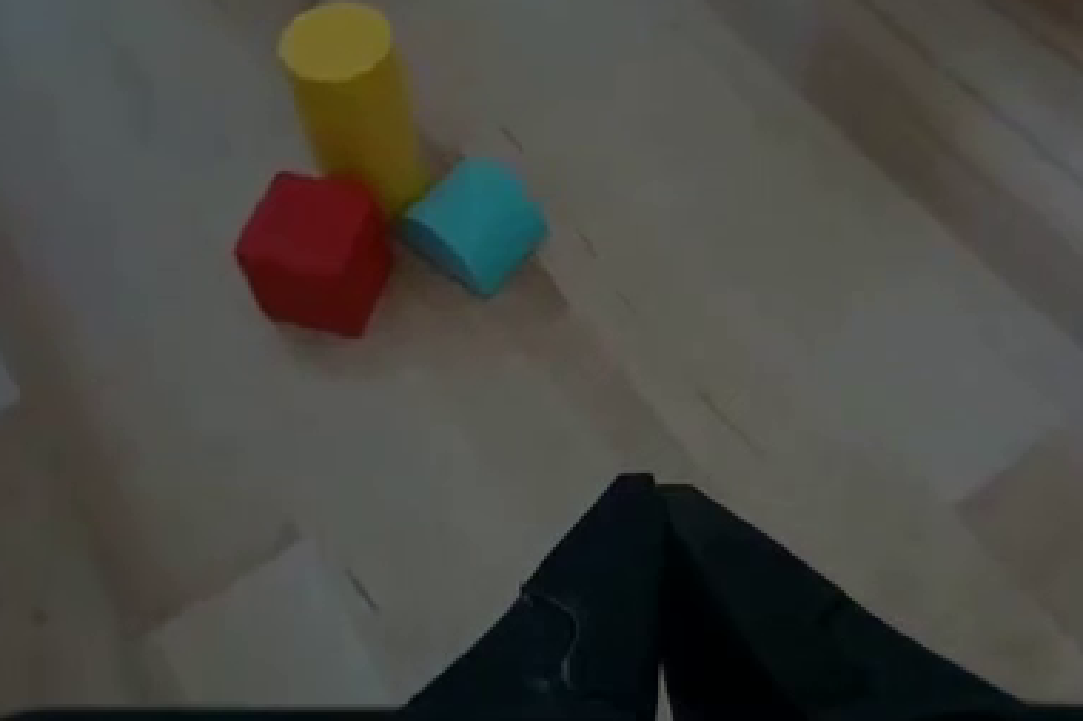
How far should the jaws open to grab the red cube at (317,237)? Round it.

4 centimetres

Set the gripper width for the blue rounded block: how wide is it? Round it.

3 centimetres

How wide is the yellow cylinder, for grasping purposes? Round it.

3 centimetres

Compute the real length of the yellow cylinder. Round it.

6 centimetres

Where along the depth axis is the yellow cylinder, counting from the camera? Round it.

23 centimetres

